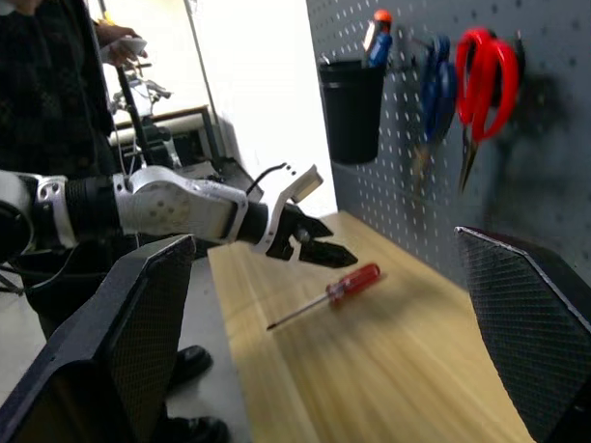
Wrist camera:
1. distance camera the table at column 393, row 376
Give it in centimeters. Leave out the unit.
37.9
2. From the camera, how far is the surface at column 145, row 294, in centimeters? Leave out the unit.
7.0
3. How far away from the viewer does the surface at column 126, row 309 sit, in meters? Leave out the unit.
0.065
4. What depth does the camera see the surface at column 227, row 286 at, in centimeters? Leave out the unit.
61.8
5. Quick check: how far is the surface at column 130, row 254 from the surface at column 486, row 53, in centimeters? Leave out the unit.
31.5
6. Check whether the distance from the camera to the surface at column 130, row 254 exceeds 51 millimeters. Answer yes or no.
Yes.
